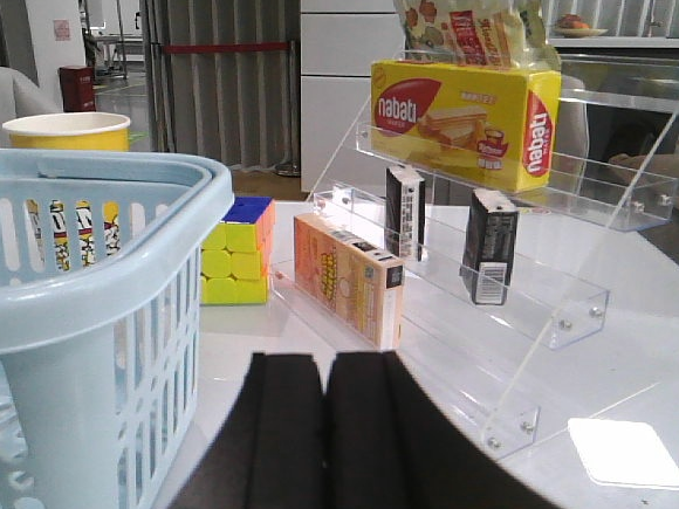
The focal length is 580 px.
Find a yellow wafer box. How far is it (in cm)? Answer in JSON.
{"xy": [479, 124], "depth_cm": 46.9}
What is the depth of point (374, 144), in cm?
59.6
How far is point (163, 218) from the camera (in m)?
0.28
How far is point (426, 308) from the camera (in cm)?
58.7
